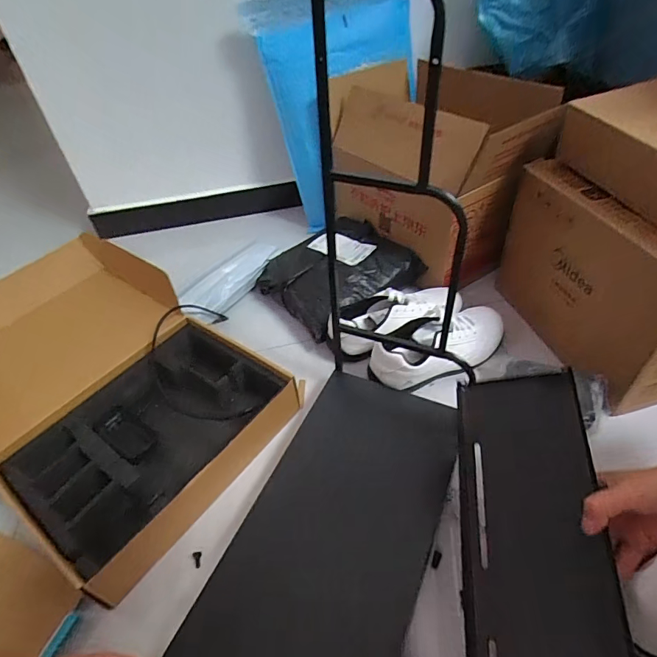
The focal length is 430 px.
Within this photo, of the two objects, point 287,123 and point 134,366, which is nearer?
point 134,366

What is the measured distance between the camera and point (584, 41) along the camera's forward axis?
88.4cm

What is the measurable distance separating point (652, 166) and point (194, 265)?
102.9 centimetres

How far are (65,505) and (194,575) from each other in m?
0.187

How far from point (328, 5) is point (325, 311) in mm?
514

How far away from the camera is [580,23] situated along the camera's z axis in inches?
34.21

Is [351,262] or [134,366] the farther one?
[351,262]

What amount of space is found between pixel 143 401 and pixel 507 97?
88.0 centimetres

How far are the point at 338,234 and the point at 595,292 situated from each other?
0.483 meters

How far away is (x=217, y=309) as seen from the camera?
0.844 meters

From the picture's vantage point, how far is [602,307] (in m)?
0.652

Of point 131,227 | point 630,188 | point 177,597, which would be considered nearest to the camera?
point 177,597

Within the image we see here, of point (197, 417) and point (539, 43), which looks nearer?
point (197, 417)

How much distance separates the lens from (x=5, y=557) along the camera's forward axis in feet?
1.870

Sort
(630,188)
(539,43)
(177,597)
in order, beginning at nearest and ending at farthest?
1. (177,597)
2. (630,188)
3. (539,43)

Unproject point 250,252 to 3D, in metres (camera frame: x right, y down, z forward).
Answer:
(-0.165, -0.161, 0.917)

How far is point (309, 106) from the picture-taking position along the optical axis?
94.8cm

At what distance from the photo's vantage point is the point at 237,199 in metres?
1.136

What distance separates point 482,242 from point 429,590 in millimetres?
615

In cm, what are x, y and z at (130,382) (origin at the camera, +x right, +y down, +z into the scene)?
(-32.2, 8.8, 70.6)

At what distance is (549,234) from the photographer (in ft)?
2.293

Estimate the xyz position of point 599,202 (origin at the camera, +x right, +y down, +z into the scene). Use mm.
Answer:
(401, -186, 640)

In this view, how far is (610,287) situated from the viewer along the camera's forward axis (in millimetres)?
636
